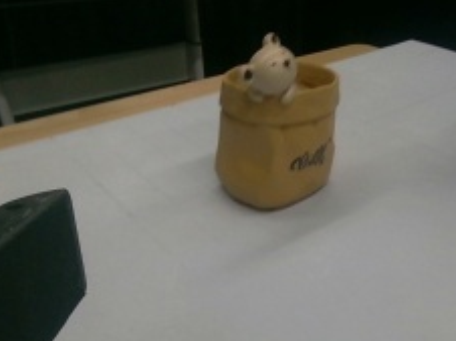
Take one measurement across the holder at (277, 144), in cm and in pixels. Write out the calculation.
Actual size ≈ 7.2 cm
Edge pixels: (220, 130), (330, 138)
Apparent size = √((330 − 220)² + (138 − 130)²) = 110 px
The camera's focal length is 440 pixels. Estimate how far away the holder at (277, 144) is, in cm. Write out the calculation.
Depth = focal length × actual size / apparent size = 440 × 7.2 / 110 = 28.8 cm
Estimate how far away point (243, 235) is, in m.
0.273
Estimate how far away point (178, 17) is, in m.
1.700
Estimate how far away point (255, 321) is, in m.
0.218
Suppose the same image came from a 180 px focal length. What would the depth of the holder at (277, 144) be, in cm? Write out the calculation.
Depth = focal length × actual size / apparent size = 180 × 7.2 / 110 = 11.8 cm
